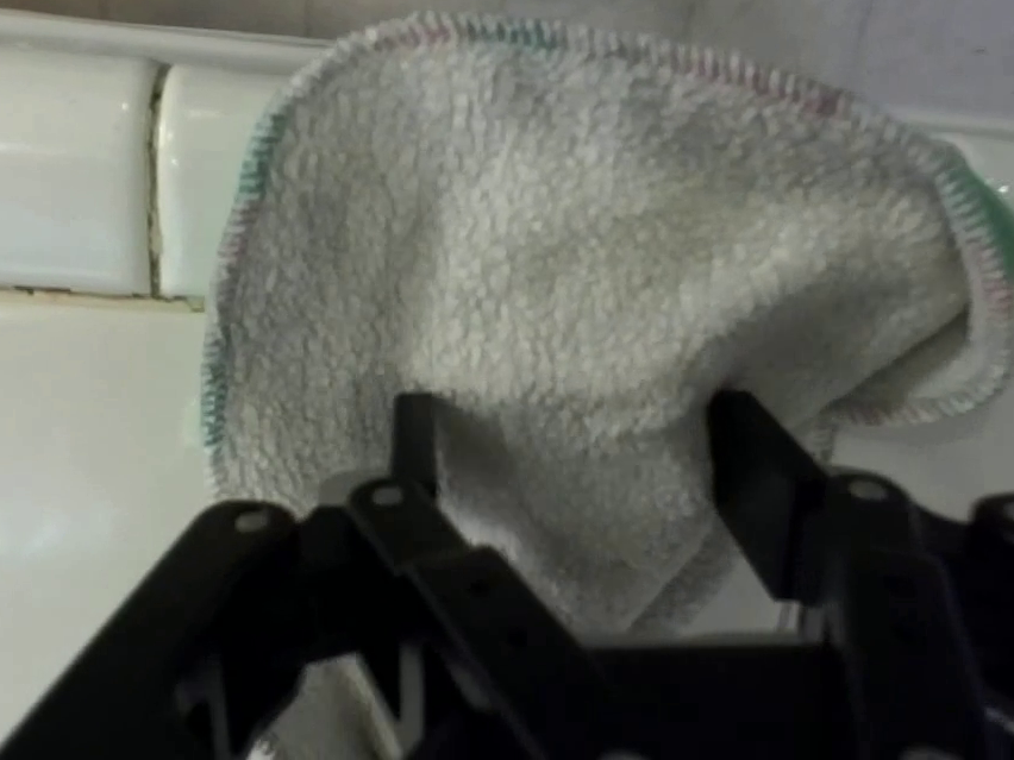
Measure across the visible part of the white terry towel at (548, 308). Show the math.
True size ≈ 13.3 cm
Opposite edges: (235, 208), (897, 420)
Size in the image = √((897 − 235)² + (420 − 208)²) = 695 px
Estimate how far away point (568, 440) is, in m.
0.16
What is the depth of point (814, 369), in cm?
16.5
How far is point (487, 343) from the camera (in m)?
0.16
